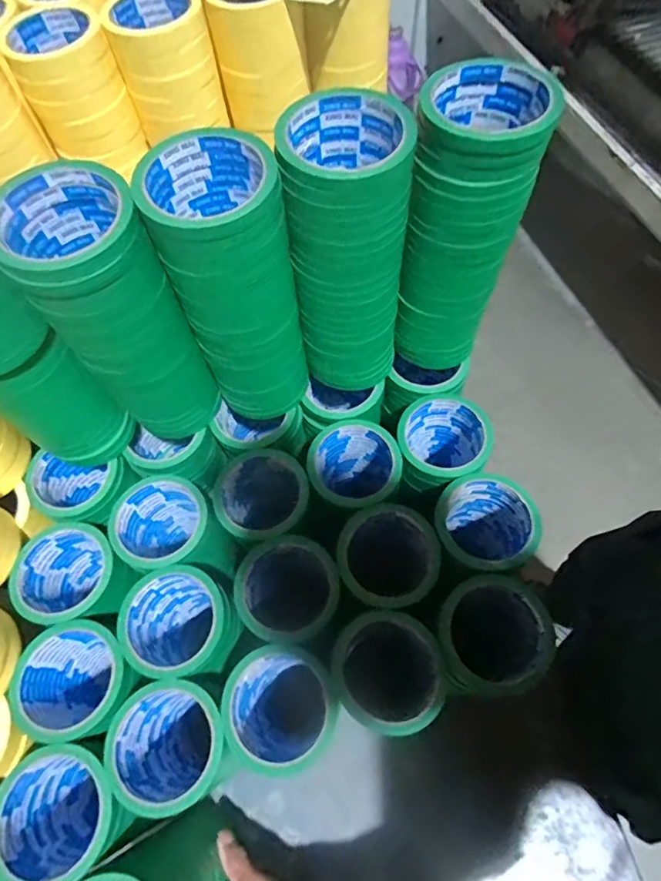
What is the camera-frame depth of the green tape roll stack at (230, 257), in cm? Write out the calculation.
Opposite edges: (181, 133), (297, 405)
Real span across the view ≈ 24.9 cm
Span in the image = √((297 - 181)² + (405 - 133)²) = 296 px
Focal length ≈ 500 px
Depth = focal length × real span / span in the image = 500 × 24.9 / 296 = 42.1 cm
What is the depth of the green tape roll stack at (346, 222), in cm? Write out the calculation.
Opposite edges: (355, 88), (325, 385)
Real span across the view ≈ 25.8 cm
Span in the image = √((355 - 325)² + (385 - 88)²) = 299 px
Depth = focal length × real span / span in the image = 500 × 25.8 / 299 = 43.1 cm
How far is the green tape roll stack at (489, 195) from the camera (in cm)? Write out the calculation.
Opposite edges: (508, 60), (396, 356)
Real span across the view ≈ 28.1 cm
Span in the image = √((508 - 396)² + (356 - 60)²) = 316 px
Depth = focal length × real span / span in the image = 500 × 28.1 / 316 = 44.5 cm
